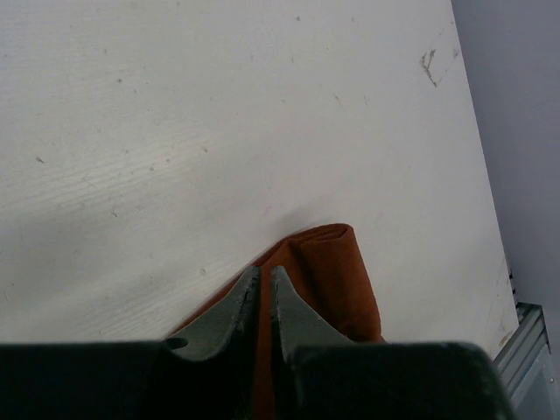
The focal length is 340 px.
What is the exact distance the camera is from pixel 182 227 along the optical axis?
0.835 ft

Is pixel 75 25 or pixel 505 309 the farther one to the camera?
pixel 505 309

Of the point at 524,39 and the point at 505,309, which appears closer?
the point at 524,39

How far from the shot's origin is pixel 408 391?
0.031 metres

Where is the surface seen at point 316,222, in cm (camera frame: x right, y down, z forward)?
(2.9, 0.9, 32.6)

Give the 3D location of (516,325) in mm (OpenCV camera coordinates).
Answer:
(383, 186, 558)

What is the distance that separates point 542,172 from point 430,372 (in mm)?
610

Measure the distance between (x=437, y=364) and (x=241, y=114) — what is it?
0.901 feet

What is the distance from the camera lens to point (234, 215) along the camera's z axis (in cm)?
27.9

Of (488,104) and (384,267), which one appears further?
(488,104)

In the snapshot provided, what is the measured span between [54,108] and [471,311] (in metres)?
0.530

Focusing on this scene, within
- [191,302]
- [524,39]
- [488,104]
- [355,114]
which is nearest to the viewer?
[191,302]

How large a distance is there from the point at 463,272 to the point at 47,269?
47.5cm

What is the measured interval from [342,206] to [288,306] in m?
0.257

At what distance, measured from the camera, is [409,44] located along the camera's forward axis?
41.3 centimetres

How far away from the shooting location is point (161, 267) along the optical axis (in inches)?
9.67

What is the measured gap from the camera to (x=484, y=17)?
485 mm

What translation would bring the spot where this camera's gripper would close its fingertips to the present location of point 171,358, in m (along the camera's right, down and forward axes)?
(-0.003, -0.010, -0.115)

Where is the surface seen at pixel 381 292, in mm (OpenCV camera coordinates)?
(106, 88, 375)

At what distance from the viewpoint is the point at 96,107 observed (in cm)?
22.4

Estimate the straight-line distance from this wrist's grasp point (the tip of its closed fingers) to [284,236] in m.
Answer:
0.158

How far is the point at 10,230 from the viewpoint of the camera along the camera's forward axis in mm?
198

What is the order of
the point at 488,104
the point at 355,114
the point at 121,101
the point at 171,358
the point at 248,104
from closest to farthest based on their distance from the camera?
the point at 171,358 → the point at 121,101 → the point at 248,104 → the point at 355,114 → the point at 488,104

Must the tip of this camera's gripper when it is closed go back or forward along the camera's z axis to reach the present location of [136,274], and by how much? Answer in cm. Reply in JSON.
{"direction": "forward", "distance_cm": 8.8}

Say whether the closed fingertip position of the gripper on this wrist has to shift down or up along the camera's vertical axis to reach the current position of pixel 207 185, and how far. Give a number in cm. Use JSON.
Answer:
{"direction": "up", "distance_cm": 4.6}

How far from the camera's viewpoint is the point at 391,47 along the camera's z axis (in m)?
0.395

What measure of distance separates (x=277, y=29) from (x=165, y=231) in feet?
0.673
